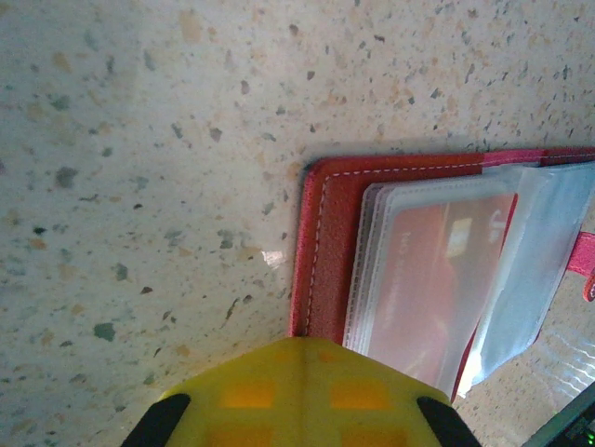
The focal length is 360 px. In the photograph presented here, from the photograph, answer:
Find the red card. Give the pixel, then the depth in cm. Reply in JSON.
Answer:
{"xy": [436, 271], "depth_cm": 9.9}

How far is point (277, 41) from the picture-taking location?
0.210ft

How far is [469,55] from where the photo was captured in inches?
3.67

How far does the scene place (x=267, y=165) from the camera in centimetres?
7.2

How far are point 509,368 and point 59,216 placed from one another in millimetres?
229

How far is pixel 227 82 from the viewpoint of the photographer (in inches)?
2.43

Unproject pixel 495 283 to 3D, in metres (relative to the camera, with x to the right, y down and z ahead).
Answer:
(0.070, 0.021, 0.127)

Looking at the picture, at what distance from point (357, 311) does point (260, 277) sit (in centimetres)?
2.7

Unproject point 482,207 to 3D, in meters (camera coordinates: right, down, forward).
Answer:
(0.052, -0.004, 0.101)

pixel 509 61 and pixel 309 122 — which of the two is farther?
pixel 509 61

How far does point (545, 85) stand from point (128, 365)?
145 mm

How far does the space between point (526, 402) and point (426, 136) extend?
0.248 metres

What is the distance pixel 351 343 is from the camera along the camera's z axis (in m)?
0.093

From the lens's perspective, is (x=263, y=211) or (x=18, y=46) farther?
(x=263, y=211)

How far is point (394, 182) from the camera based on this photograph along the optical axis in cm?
8.6

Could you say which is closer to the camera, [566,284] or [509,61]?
[509,61]

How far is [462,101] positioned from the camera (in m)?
0.098

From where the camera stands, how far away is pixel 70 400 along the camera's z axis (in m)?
0.066
